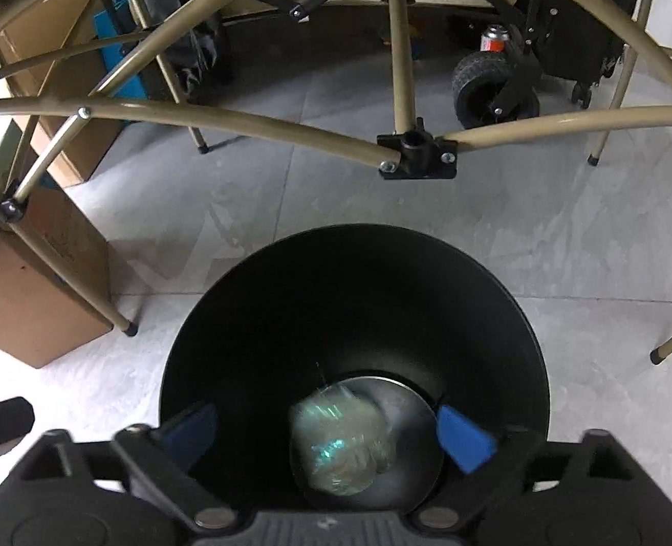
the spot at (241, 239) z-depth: 61 centimeters
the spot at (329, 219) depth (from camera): 62 centimeters
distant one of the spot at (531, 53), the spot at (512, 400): The spot at (531, 53)
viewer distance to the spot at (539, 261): 53 centimeters
